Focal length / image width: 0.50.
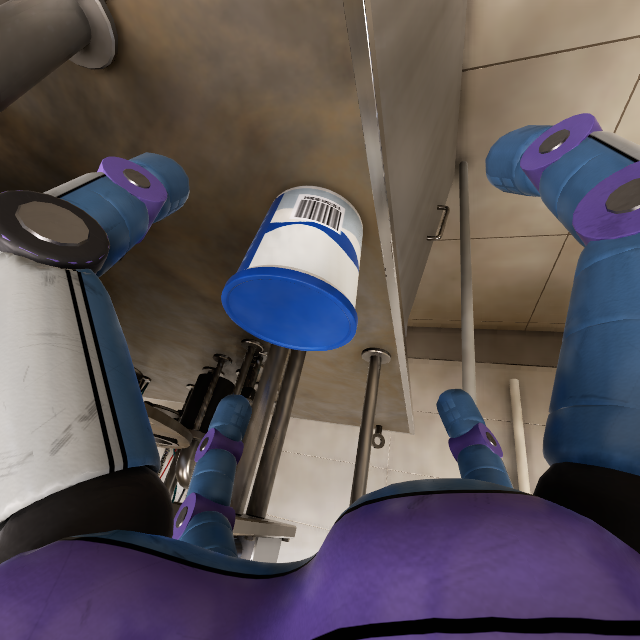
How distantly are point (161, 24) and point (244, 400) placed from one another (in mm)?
273

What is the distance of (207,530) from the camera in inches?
5.36

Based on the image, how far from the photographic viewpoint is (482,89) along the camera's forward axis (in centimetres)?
89.7

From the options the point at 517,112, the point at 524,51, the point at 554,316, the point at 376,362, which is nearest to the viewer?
the point at 376,362

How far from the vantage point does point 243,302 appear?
306 mm

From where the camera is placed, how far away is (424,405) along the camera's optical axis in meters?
1.70

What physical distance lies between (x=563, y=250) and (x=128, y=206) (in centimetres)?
156.4

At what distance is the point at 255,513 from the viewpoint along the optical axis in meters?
0.42

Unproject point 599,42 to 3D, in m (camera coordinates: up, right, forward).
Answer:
(0.641, 0.645, 0.774)

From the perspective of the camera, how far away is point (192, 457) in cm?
71.8

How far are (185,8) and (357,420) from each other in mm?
963

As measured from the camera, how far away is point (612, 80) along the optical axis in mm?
827

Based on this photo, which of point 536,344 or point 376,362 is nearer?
point 376,362

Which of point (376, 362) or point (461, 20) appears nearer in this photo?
point (376, 362)

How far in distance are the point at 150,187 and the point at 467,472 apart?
0.18 meters

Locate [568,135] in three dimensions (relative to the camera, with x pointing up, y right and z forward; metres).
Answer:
(0.052, 0.070, 0.094)

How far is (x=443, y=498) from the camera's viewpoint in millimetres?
32

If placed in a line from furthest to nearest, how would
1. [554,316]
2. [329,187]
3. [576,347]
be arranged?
[554,316]
[329,187]
[576,347]

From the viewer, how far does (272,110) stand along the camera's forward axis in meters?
0.28

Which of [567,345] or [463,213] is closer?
[567,345]

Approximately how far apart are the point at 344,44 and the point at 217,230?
248 millimetres

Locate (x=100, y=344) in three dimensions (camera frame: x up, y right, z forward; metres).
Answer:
(-0.005, -0.040, 0.062)

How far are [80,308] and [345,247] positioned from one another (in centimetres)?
26.1
